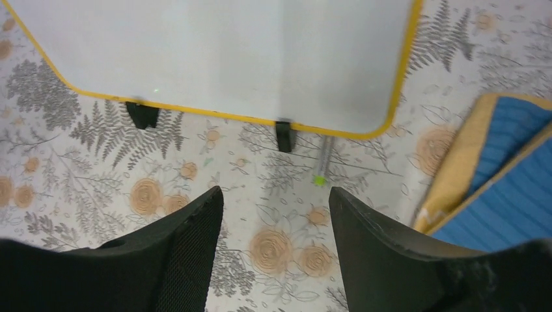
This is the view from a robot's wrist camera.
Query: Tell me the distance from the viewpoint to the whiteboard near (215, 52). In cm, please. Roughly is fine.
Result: Approx. 21 cm.
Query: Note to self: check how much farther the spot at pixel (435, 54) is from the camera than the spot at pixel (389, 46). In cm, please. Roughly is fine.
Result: Approx. 8 cm.
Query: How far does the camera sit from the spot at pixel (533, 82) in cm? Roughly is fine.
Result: Approx. 22 cm.
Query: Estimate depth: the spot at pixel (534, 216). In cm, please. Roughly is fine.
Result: Approx. 19 cm.
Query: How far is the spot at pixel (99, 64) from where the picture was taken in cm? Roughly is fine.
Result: Approx. 27 cm.
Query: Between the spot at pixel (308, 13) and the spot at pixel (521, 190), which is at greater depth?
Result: The spot at pixel (521, 190).
